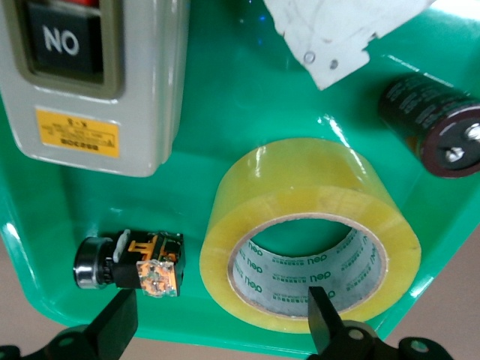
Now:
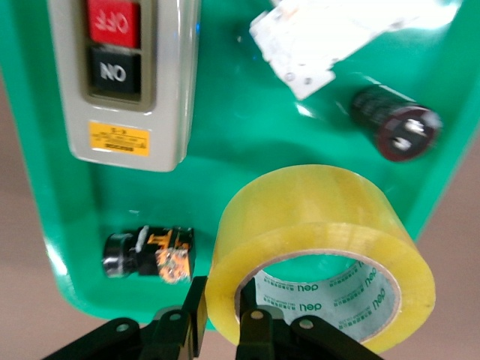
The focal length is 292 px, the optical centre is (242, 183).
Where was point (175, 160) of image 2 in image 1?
[156, 161]
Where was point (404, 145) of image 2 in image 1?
[459, 157]
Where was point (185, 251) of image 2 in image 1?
[171, 263]
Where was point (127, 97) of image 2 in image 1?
[84, 78]
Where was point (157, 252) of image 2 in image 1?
[138, 263]
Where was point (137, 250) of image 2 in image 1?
[115, 260]
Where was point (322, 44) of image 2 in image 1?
[359, 12]
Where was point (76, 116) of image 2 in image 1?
[17, 101]
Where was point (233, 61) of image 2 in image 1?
[235, 34]
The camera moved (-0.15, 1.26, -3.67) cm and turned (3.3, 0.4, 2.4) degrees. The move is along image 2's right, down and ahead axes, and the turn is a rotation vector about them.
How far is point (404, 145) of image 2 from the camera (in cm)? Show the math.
Match in image 1: (459, 157)
Lens distortion: small
With the camera's turn undone = (459, 157) rotated by (-3.3, -0.4, -2.4) degrees = (454, 165)
Disparity in x = 454 - 404 = 50 px
Pixels from centre = 454 - 242 = 212 px
Depth = (focal length * move right - pixels from centre * move ahead) / disparity = (292 * (-0.15) - 212 * (-3.67)) / 50 = (-43.8 - (-778.04)) / 50 = 734.24 / 50 = 14.7 cm
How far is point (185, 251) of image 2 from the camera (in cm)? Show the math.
Match in image 1: (171, 263)
Lens distortion: small
With the camera's turn undone = (171, 263) rotated by (-3.3, -0.4, -2.4) degrees = (171, 285)
Disparity in y = 285 - 251 = 34 px
Pixels from centre = 285 - 183 = 102 px
Depth = (focal length * move down - pixels from centre * move ahead) / disparity = (292 * 1.26 - 102 * (-3.67)) / 34 = (367.92 - (-374.34)) / 34 = 742.26 / 34 = 21.8 cm
